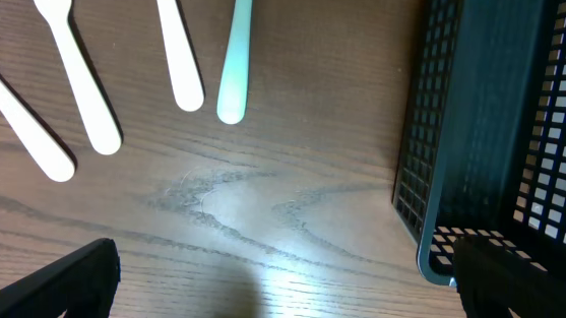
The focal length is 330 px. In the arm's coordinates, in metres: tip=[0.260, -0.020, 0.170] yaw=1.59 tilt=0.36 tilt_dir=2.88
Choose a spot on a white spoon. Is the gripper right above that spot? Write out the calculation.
White spoon: pixel (48, 154)
Where the gripper would land: (272, 151)
Offset right in the image ≈ -0.177 m
Offset up in the image ≈ -0.001 m
Image right, in the arm's axes = (cos(yaw), sin(yaw)) = (cos(1.59), sin(1.59)) = (-0.019, 1.000)
Image up, in the arm's axes = (-sin(yaw), cos(yaw)) = (-1.000, -0.019)
Move = offset right × image right + offset up × image up = -0.177 × (-0.019, 1.000) + (-0.001) × (-1.000, -0.019) = (0.004, -0.177) m
Goal = tip + move = (0.260, -0.020) + (0.004, -0.177) = (0.264, -0.197) m
Distance to move = √(0.004² + (-0.177)²) = 0.177 m
Lined up (within 0.02 m)? 0.177 ≥ 0.02, so no
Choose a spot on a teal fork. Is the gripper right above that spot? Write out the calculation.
Teal fork: pixel (236, 69)
Where the gripper would land: (272, 151)
Offset right in the image ≈ -0.029 m
Offset up in the image ≈ 0.067 m
Image right, in the arm's axes = (cos(yaw), sin(yaw)) = (cos(1.59), sin(1.59)) = (-0.019, 1.000)
Image up, in the arm's axes = (-sin(yaw), cos(yaw)) = (-1.000, -0.019)
Move = offset right × image right + offset up × image up = -0.029 × (-0.019, 1.000) + 0.067 × (-1.000, -0.019) = (-0.066, -0.030) m
Goal = tip + move = (0.260, -0.020) + (-0.066, -0.030) = (0.194, -0.050) m
Distance to move = √((-0.066)² + (-0.030)²) = 0.072 m
Lined up (within 0.02 m)? 0.072 ≥ 0.02, so no
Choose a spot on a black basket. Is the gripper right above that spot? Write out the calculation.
Black basket: pixel (507, 174)
Where the gripper would land: (272, 151)
Offset right in the image ≈ 0.209 m
Offset up in the image ≈ -0.021 m
Image right, in the arm's axes = (cos(yaw), sin(yaw)) = (cos(1.59), sin(1.59)) = (-0.019, 1.000)
Image up, in the arm's axes = (-sin(yaw), cos(yaw)) = (-1.000, -0.019)
Move = offset right × image right + offset up × image up = 0.209 × (-0.019, 1.000) + (-0.021) × (-1.000, -0.019) = (0.017, 0.209) m
Goal = tip + move = (0.260, -0.020) + (0.017, 0.209) = (0.277, 0.189) m
Distance to move = √(0.017² + 0.209²) = 0.210 m
Lined up (within 0.02 m)? 0.210 ≥ 0.02, so no
